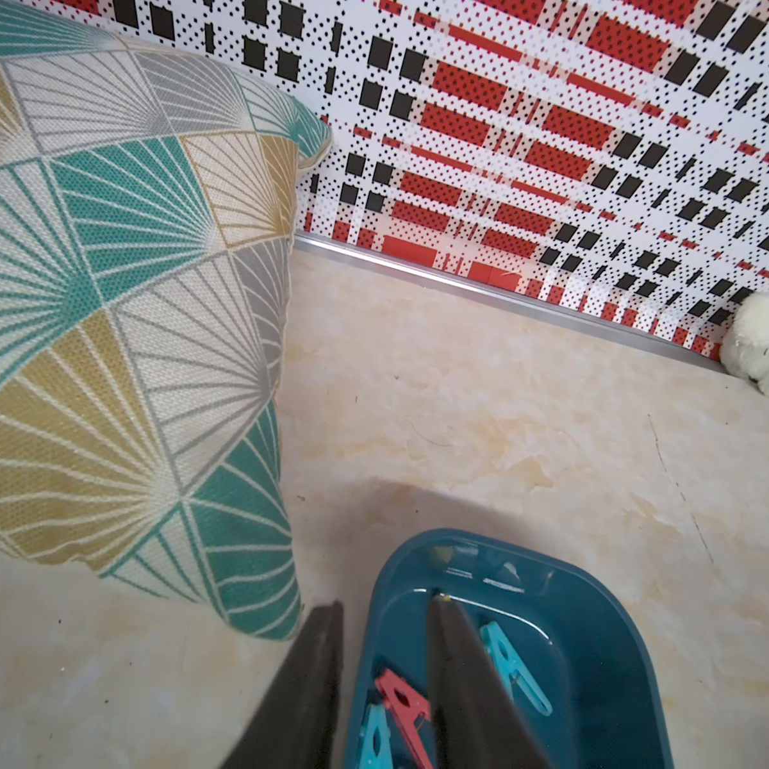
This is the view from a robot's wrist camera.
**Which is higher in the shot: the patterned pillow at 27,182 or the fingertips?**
The patterned pillow at 27,182

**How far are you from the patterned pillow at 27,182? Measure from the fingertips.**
About 21 cm

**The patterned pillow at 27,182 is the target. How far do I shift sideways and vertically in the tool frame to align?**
Left: 15 cm, then up: 8 cm

